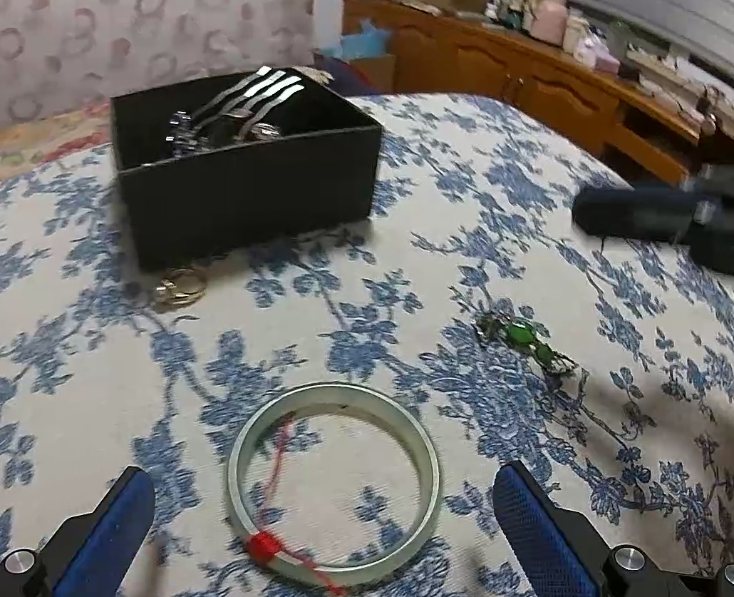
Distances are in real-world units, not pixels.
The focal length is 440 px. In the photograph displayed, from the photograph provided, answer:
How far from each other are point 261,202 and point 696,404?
248 millimetres

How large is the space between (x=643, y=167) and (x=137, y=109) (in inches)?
53.15

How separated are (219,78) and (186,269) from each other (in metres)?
0.149

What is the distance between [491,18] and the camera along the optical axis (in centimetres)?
151.4

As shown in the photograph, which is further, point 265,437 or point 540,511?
point 265,437

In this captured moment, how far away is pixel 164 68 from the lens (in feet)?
5.500

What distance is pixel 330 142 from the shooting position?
0.196 m

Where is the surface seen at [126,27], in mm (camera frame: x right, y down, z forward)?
(-1000, -1235, 1444)

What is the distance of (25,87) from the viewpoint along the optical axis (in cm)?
130.4

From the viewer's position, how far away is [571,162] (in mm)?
372

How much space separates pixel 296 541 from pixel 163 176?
0.493ft

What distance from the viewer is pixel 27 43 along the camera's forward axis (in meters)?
1.193

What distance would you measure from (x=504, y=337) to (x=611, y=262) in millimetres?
125

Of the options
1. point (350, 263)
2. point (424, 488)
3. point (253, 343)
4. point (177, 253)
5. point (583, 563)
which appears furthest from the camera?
point (350, 263)

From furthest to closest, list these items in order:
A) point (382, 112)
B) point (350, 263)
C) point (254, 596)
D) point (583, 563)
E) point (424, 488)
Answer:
point (382, 112)
point (350, 263)
point (424, 488)
point (254, 596)
point (583, 563)

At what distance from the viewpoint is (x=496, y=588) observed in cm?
11.4

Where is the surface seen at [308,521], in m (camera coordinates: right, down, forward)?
(-0.018, 0.070, 0.125)

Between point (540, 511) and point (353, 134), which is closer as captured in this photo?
point (540, 511)

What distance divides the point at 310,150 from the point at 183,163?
58 mm

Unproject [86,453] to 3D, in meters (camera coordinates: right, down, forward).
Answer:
(-0.100, 0.054, 0.126)

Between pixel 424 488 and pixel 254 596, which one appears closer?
pixel 254 596

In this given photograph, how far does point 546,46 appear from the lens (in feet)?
4.493

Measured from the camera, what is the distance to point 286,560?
10.7cm
